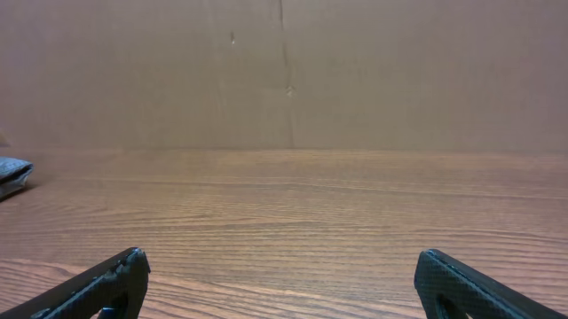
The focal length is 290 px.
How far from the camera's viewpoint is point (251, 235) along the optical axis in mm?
394

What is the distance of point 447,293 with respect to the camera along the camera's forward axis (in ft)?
0.257

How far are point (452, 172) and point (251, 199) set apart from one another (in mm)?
352

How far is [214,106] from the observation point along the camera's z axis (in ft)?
2.079

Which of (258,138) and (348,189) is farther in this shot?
(258,138)

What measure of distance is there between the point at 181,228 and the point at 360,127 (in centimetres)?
39.3

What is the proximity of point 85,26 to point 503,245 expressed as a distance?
817mm

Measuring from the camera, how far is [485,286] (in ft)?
0.216

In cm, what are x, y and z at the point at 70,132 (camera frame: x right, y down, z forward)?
(-54.8, -6.7, 74.1)

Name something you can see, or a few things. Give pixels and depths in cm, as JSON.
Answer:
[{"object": "brown wall", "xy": [284, 71], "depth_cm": 57.0}]

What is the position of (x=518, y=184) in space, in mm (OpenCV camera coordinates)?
(374, 42, 449)

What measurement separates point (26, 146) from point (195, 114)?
542 mm

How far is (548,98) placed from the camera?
1.665 ft

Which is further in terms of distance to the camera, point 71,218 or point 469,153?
point 469,153

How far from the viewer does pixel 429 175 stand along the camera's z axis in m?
0.496

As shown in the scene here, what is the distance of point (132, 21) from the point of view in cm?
57.6

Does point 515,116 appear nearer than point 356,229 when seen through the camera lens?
No

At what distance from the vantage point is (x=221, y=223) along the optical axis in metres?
0.422
